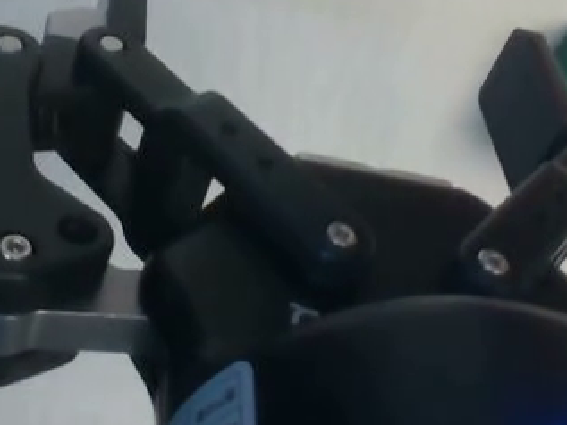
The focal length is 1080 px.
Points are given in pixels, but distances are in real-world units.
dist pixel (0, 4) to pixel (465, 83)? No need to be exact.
18 cm.
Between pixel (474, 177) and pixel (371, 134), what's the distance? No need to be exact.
5 cm.
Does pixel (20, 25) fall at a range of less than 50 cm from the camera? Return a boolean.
True
